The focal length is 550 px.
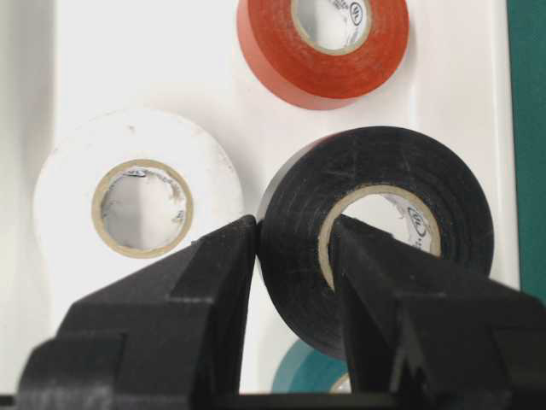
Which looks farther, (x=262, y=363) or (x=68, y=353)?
(x=262, y=363)

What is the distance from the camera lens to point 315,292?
155 mm

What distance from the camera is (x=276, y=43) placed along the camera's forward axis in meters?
0.216

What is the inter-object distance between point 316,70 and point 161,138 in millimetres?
67

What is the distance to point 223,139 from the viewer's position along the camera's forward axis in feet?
0.778

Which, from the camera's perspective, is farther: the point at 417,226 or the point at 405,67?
the point at 405,67

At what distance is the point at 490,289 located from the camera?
85mm

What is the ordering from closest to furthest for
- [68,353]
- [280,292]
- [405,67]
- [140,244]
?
1. [68,353]
2. [280,292]
3. [140,244]
4. [405,67]

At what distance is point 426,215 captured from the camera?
160 millimetres

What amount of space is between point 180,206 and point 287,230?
78 mm

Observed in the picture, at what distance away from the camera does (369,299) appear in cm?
9.5

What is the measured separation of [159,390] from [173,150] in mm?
142

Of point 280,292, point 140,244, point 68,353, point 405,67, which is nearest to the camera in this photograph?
point 68,353

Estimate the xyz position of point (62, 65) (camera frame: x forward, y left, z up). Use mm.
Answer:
(221, 83, 59)

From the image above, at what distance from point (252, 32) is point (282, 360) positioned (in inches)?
5.37

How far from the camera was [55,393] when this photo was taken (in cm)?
6.5

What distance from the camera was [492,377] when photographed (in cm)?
6.5

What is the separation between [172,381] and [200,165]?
14.0 centimetres

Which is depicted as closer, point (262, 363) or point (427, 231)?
point (427, 231)

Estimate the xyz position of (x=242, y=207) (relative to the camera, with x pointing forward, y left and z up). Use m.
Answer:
(0.215, 0.011, 0.002)

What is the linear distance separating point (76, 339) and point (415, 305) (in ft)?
0.159

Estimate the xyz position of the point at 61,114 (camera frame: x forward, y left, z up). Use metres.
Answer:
(0.221, 0.083, 0.039)

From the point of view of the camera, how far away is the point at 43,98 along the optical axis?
0.717 ft
